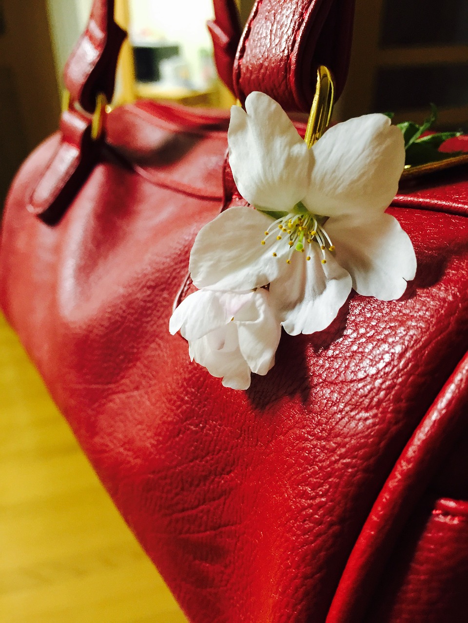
| range to the green leaf @ (424, 143) | 197 mm |
| width of the green leaf @ (424, 143) in scene | 15 mm |
| the white flower petal @ (267, 155) physical width | 15 mm |
| nearer to lens (the gold hardware @ (320, 106) / the gold buckle @ (95, 115)) | the gold hardware |
| width of the white flower @ (307, 215) | 41 mm |
| the white flower @ (307, 215) z-depth | 168 mm |
